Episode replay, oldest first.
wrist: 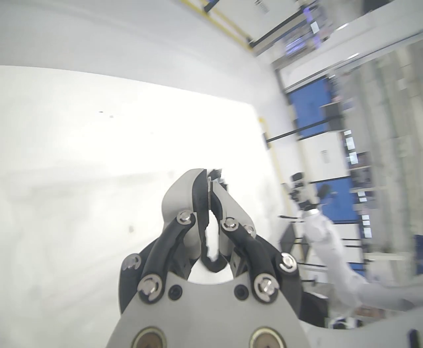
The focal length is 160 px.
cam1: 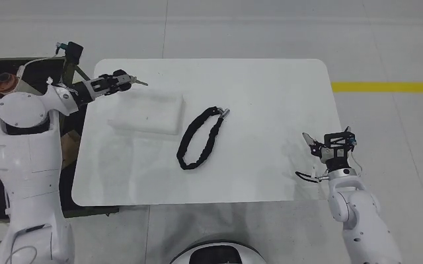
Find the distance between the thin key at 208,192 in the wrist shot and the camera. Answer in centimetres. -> Maybe 12.8 centimeters.
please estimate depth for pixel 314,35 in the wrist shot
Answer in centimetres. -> Approximately 291.8 centimeters.
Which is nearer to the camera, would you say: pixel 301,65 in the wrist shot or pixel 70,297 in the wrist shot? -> Pretty sure it's pixel 70,297 in the wrist shot.
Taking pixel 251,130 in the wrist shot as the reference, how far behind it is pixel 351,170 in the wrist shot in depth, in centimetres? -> by 267.2 centimeters
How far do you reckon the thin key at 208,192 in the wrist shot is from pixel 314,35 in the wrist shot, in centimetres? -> About 458.4 centimeters apart.
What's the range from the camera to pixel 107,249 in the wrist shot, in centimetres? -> Estimated at 22.7 centimeters.
